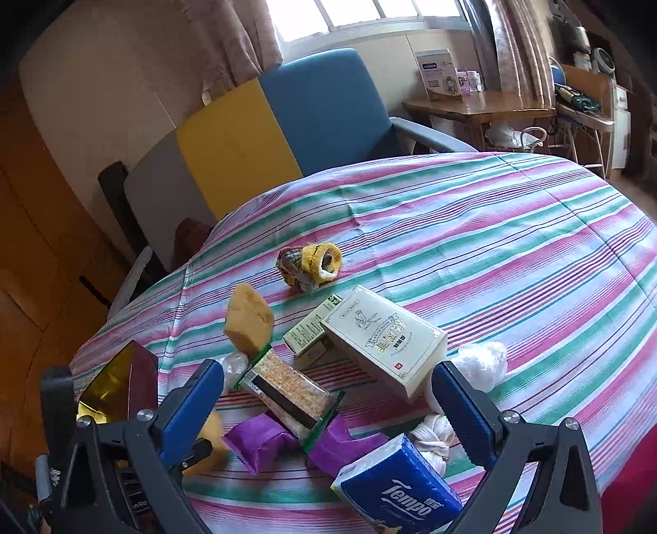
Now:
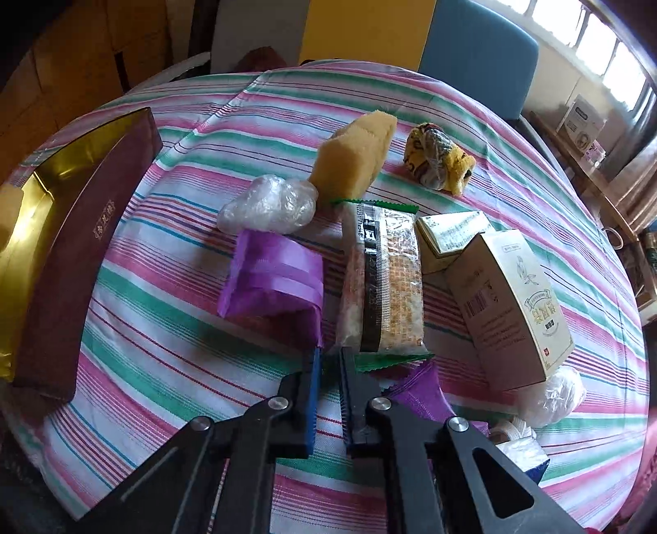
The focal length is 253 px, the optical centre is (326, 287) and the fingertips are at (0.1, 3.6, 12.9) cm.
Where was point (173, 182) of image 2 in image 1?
[175, 380]
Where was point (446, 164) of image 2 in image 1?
[306, 270]
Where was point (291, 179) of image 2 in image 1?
[227, 355]
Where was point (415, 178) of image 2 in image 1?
[300, 290]
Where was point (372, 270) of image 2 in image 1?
[276, 397]
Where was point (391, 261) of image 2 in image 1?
[280, 383]
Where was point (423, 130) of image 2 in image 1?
[280, 259]
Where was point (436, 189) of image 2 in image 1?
[316, 287]
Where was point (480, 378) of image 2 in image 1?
[392, 400]
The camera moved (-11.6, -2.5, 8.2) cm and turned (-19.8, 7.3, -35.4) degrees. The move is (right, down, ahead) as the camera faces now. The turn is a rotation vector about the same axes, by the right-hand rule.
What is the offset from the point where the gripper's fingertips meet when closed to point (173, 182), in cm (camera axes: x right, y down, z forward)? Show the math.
In image 1: (175, 380)
Lens distortion: too large to triangulate
Depth by eye ≈ 17.9 cm
Right of the camera ≈ -13.5 cm
Down from the camera ≈ -9.3 cm
From the fingertips = (right, down, depth) - fingertips = (-13.5, -9.3, 17.9) - (0.1, 3.6, 12.9) = (-13.6, -12.9, 5.0) cm
Would the fingertips close on that exact spot? no
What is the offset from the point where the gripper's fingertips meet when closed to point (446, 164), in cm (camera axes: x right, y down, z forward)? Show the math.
In image 1: (306, 270)
Lens distortion: too large to triangulate
Depth by eye ≈ 18.2 cm
Right of the camera ≈ 10.4 cm
Down from the camera ≈ -10.6 cm
From the fingertips = (right, down, depth) - fingertips = (10.4, -10.6, 18.2) - (0.1, 3.6, 12.9) = (10.3, -14.2, 5.3) cm
Would the fingertips close on that exact spot? no
